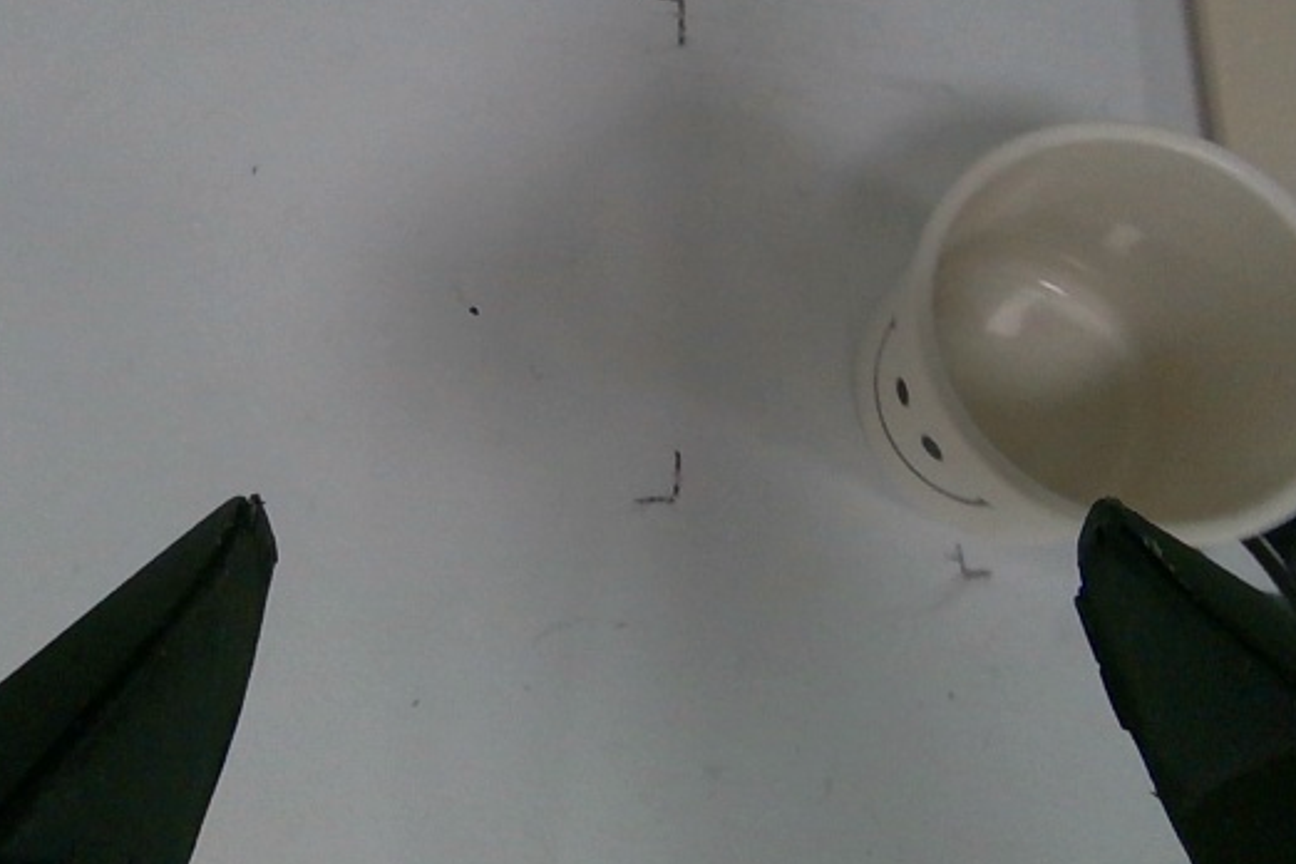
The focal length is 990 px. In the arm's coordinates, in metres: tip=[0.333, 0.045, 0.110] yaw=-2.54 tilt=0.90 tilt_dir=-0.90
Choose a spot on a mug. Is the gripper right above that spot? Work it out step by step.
Mug: at (1118, 319)
Spot straight below the gripper: (637, 624)
Gap right in the image ≈ 0.143 m
Gap up in the image ≈ 0.087 m
Image right, in the arm's axes = (cos(yaw), sin(yaw)) = (cos(-2.54), sin(-2.54)) = (-0.824, -0.566)
Image up, in the arm's axes = (-sin(yaw), cos(yaw)) = (0.566, -0.824)
Move = gap right · image right + gap up · image up = 0.143 · (-0.824, -0.566) + 0.087 · (0.566, -0.824) = (-0.069, -0.153) m
New position = tip + move = (0.333, 0.045) + (-0.069, -0.153) = (0.264, -0.108) m
Distance to move = √((-0.069)² + (-0.153)²) = 0.168 m
Lined up (within 0.02 m)? 0.168 ≥ 0.02, so no
